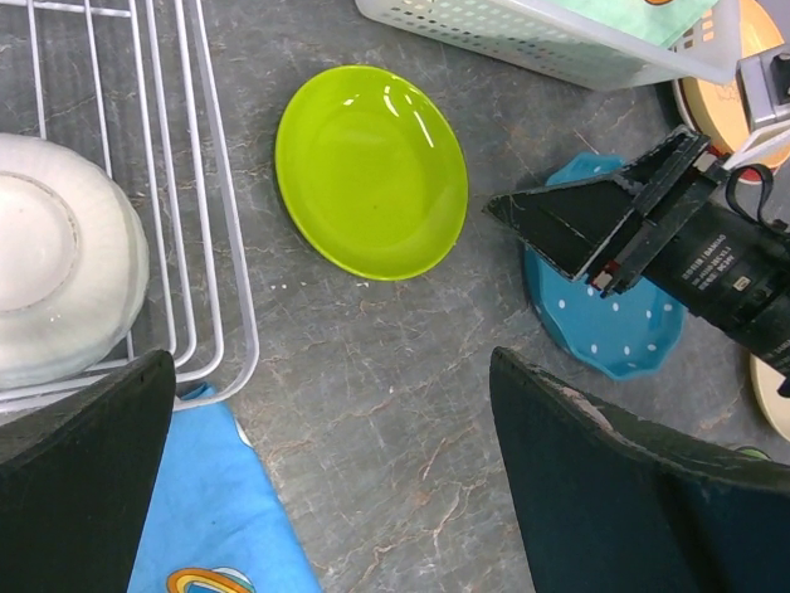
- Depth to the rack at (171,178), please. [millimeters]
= 323
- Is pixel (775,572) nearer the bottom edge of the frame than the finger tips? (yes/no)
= Yes.
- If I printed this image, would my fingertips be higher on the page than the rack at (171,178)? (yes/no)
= No.
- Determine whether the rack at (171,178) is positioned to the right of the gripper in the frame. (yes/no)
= No.
